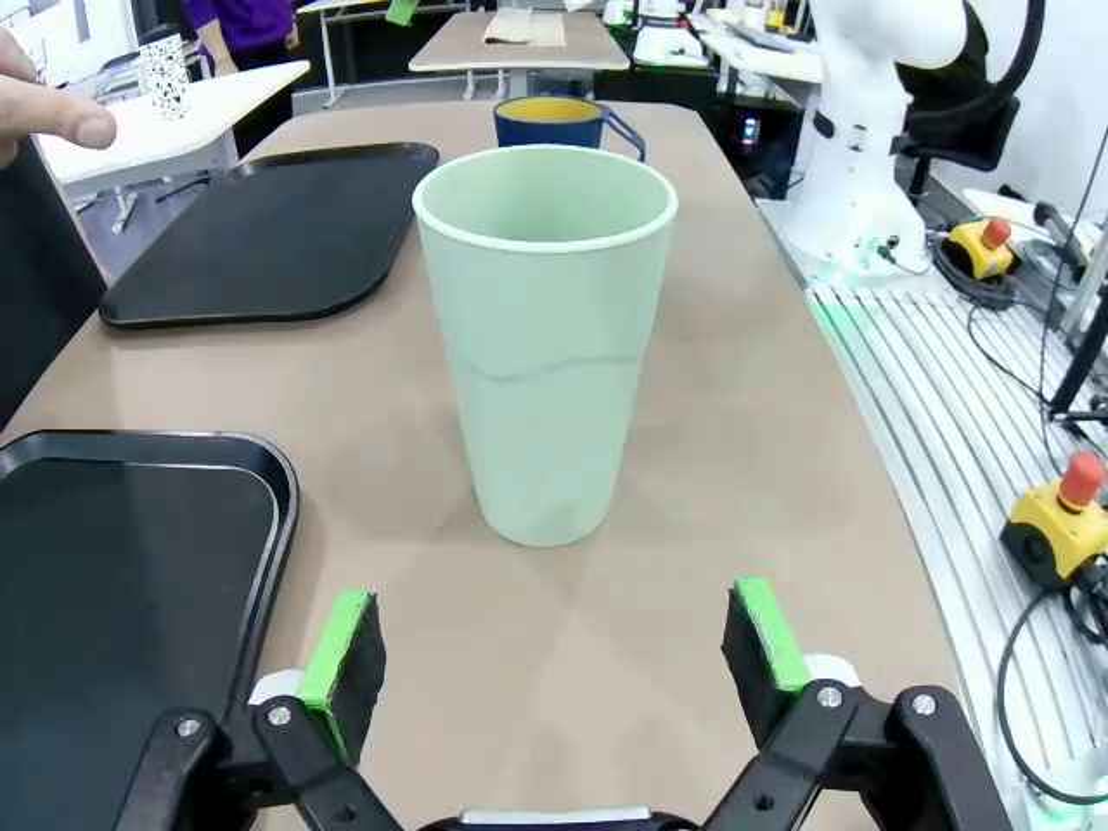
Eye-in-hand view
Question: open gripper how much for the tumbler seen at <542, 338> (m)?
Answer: Roughly 0.075 m.

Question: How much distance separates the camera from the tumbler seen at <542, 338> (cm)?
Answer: Roughly 19.6 cm.

